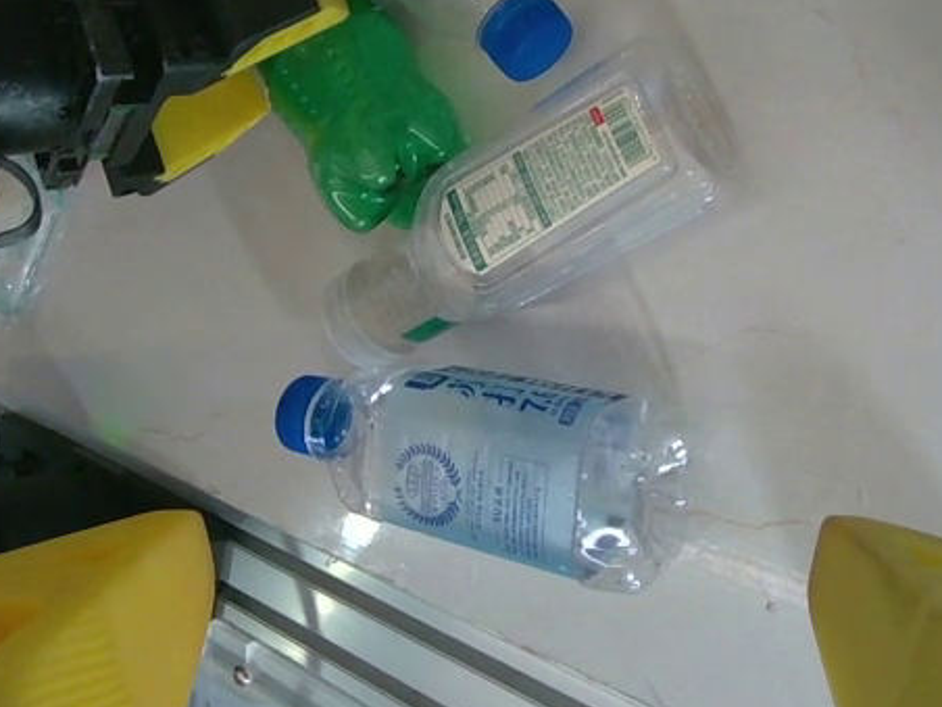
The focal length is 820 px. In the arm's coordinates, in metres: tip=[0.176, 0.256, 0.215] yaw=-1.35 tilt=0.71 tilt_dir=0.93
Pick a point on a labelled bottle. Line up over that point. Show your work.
Labelled bottle: at (538, 472)
Going straight down, the gripper lands at: (809, 392)
Gap right in the picture ≈ -0.071 m
Gap up in the picture ≈ -0.024 m
Picture right, in the arm's axes = (cos(yaw), sin(yaw)) = (cos(-1.35), sin(-1.35)) = (0.219, -0.976)
Picture up, in the arm's axes = (-sin(yaw), cos(yaw)) = (0.976, 0.219)
Move = gap right × picture right + gap up × picture up = -0.071 × (0.219, -0.976) + (-0.024) × (0.976, 0.219) = (-0.039, 0.064) m
New position = tip + move = (0.176, 0.256) + (-0.039, 0.064) = (0.137, 0.320) m
Length of the move = √((-0.039)² + 0.064²) = 0.075 m
Lined up already (within 0.02 m)? 0.075 ≥ 0.02, so no
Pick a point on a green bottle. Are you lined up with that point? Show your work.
Green bottle: at (376, 128)
Going straight down, the gripper lands at: (809, 392)
Gap right in the picture ≈ -0.138 m
Gap up in the picture ≈ 0.092 m
Picture right, in the arm's axes = (cos(yaw), sin(yaw)) = (cos(-1.35), sin(-1.35)) = (0.219, -0.976)
Picture up, in the arm's axes = (-sin(yaw), cos(yaw)) = (0.976, 0.219)
Move = gap right × picture right + gap up × picture up = -0.138 × (0.219, -0.976) + 0.092 × (0.976, 0.219) = (0.060, 0.155) m
New position = tip + move = (0.176, 0.256) + (0.060, 0.155) = (0.236, 0.411) m
Length of the move = √(0.060² + 0.155²) = 0.166 m
Lined up (within 0.02 m)? 0.166 ≥ 0.02, so no
